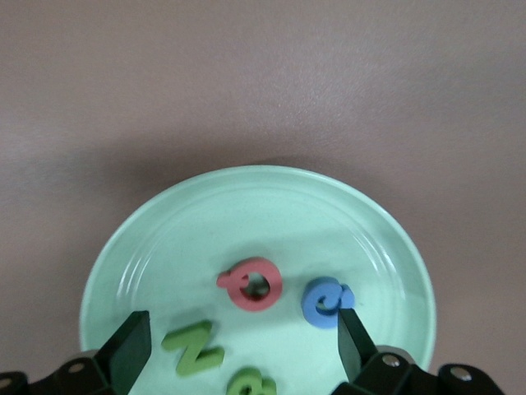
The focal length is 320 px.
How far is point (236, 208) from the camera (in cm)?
18.1
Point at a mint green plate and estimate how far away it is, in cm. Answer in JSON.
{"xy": [298, 218], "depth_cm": 18.3}
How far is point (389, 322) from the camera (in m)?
0.19
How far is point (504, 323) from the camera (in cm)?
21.0
